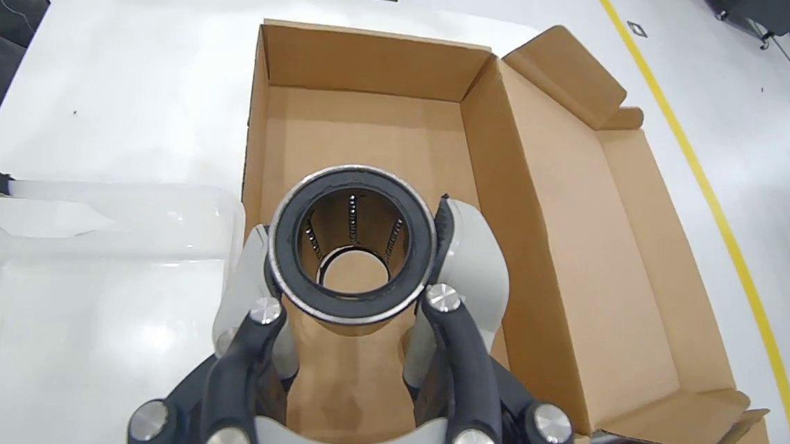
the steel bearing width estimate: 0.052 m
